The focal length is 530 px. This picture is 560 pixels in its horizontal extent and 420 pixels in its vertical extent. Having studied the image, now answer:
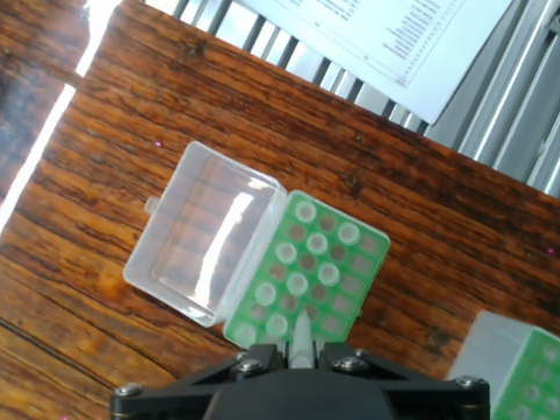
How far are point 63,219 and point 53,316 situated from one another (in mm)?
97

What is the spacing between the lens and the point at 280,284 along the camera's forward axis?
0.400 m

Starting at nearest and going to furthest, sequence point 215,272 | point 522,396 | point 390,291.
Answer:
1. point 522,396
2. point 215,272
3. point 390,291

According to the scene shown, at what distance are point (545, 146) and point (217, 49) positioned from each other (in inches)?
13.98

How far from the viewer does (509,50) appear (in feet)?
1.773

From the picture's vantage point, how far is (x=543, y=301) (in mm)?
528

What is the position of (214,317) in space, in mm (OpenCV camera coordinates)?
(-51, 83, 412)

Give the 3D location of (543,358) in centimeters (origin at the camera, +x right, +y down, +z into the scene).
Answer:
(20.2, 11.4, 39.7)

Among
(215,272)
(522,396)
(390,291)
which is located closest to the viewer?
(522,396)

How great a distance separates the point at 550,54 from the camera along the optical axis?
0.539 meters

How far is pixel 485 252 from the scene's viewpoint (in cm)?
53.2

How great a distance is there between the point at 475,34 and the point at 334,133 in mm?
180

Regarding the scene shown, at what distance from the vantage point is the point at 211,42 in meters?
0.549

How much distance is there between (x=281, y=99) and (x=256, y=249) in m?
0.201

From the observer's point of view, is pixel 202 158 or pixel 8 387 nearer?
pixel 202 158

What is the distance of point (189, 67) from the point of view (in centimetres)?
54.8

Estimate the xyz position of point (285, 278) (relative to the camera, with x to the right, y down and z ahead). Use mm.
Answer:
(4, 52, 400)

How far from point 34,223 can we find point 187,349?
0.199m

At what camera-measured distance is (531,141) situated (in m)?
0.537

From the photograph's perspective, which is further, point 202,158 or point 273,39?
point 273,39

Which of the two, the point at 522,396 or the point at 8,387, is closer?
the point at 522,396

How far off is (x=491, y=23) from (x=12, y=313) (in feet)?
1.872

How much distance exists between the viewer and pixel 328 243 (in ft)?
1.312
